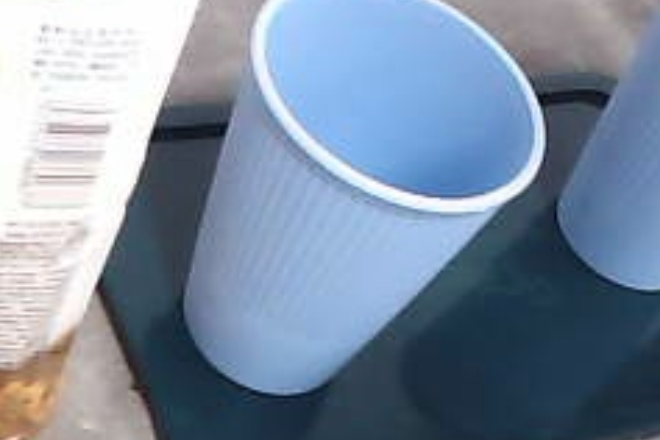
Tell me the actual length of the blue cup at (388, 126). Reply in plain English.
The object referred to as the blue cup at (388, 126) is roughly 11.6cm long.
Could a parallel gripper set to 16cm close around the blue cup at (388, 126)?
yes
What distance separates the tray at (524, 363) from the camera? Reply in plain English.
From the viewpoint of this photo, the tray at (524, 363) is 43.8cm away.
